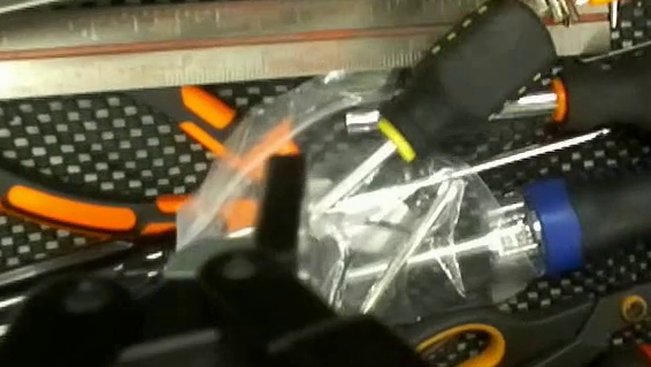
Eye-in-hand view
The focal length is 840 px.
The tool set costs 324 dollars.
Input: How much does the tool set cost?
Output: 324 dollars
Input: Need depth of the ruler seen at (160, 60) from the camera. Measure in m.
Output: 0.299 m.
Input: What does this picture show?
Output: It shows a cluttered group of hand tools with dark handles, a metal ruler and a clear plastic bag on a black and grey checked surface, with a blurry black gripper in front.
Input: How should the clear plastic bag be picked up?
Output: Pinch a loose fold of the plastic gently and lift slowly so it doesn't snag on the tools.
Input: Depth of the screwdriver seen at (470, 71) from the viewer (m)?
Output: 0.285 m.
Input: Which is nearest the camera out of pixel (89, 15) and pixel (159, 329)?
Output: Pixel (159, 329).
